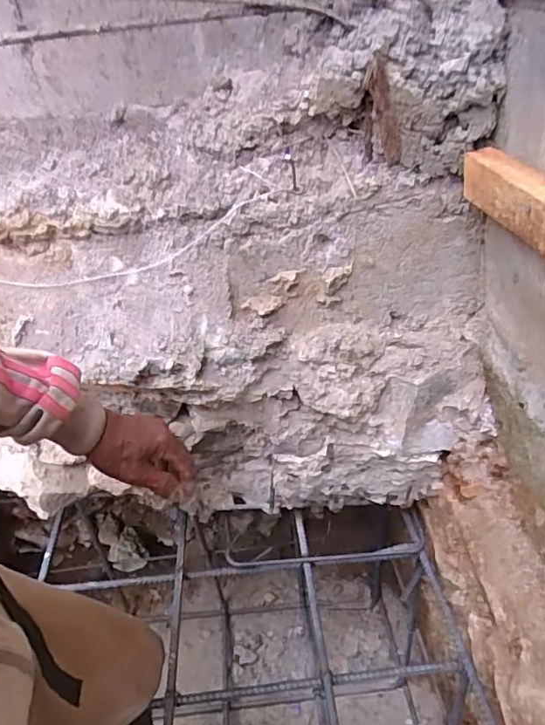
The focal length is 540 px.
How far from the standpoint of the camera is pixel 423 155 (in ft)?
2.217

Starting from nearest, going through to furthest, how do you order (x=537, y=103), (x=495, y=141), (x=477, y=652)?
1. (x=537, y=103)
2. (x=495, y=141)
3. (x=477, y=652)

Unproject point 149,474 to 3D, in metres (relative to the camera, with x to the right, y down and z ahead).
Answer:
(-0.128, 0.117, 0.562)

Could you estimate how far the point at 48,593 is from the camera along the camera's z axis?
0.644m

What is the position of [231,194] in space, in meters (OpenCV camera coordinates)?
(-0.051, -0.208, 0.675)

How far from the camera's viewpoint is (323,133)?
26.28 inches

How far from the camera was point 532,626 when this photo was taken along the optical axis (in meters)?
0.648

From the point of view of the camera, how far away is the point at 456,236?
738mm

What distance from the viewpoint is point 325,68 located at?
614 mm

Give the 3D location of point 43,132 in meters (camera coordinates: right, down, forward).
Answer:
(-0.292, -0.293, 0.695)

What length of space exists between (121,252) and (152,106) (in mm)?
189

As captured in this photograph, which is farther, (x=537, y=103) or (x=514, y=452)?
(x=514, y=452)

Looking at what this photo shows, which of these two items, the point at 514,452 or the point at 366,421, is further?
the point at 366,421

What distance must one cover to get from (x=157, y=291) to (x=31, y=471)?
318mm

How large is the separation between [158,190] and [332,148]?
0.223 metres

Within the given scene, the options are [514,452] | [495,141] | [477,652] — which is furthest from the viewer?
[477,652]

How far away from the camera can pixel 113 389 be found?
2.377 ft

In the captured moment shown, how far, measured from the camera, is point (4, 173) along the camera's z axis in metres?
0.711

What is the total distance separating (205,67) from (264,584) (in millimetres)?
1234

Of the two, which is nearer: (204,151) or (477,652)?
(204,151)

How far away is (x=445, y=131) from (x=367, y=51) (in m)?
0.135

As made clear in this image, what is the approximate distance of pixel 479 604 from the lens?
2.582 feet

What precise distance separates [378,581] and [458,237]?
102.2cm
